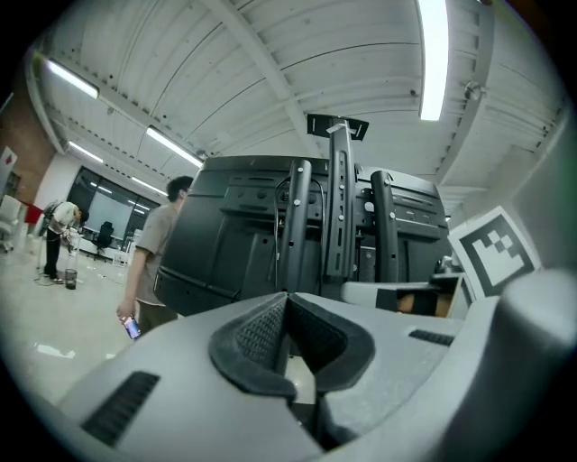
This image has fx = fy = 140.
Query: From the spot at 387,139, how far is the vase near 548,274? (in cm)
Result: Not in frame
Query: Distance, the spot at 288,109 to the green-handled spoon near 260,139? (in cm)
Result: Green-handled spoon not visible
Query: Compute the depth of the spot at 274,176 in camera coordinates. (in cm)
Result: Roughly 50.4 centimeters
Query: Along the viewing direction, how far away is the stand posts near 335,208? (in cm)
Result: Roughly 33.0 centimeters
